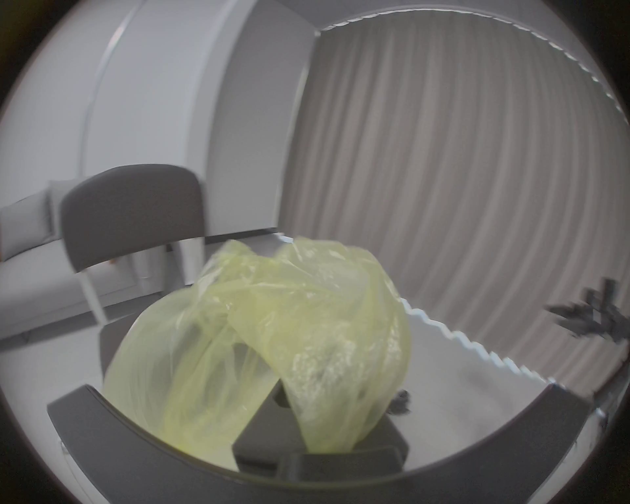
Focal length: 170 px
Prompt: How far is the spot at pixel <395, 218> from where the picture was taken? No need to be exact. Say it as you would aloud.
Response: one hundred twenty-three centimetres

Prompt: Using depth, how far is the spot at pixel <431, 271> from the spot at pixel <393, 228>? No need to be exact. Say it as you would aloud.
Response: forty-five centimetres

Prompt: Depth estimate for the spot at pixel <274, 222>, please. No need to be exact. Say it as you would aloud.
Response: two hundred eighteen centimetres

